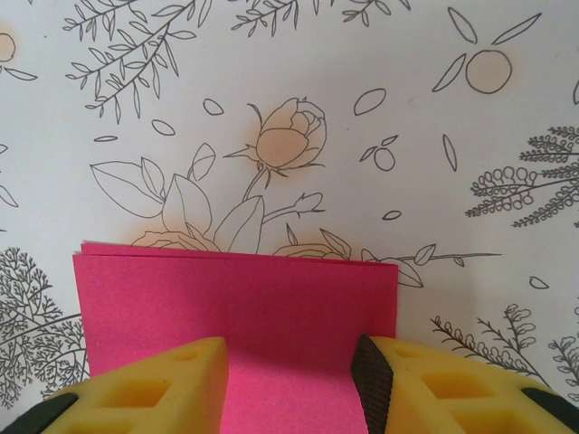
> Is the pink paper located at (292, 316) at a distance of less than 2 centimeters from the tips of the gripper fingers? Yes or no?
Yes.
